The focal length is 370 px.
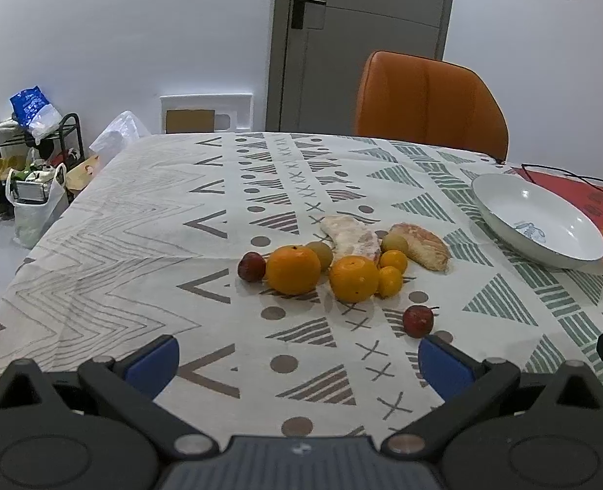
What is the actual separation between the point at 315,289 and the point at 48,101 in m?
1.899

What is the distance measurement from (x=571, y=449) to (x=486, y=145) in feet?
3.287

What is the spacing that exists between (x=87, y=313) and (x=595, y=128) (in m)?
1.253

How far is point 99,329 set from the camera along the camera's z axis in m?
0.232

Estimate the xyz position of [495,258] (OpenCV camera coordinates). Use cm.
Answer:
(21.2, 1.4, 35.6)

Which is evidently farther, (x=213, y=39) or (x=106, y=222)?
(x=213, y=39)

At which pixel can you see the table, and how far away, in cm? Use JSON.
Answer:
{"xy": [108, 228], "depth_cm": 33.1}

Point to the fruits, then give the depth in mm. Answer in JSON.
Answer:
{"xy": [344, 262], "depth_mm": 280}

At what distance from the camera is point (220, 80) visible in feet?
5.210

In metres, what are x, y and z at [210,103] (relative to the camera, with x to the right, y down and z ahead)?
(-0.434, -0.681, 1.616)

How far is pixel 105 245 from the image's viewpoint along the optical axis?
0.310 m

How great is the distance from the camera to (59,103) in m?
1.471

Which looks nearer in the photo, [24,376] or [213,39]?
[24,376]

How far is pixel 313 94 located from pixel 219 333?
1.654m

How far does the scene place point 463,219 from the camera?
41.9 cm

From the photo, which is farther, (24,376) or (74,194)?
(74,194)

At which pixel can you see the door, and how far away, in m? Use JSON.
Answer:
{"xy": [367, 23], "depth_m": 1.503}

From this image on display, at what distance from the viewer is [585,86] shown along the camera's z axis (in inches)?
31.21

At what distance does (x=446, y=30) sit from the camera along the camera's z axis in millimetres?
1535

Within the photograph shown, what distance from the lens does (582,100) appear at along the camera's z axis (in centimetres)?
81.9
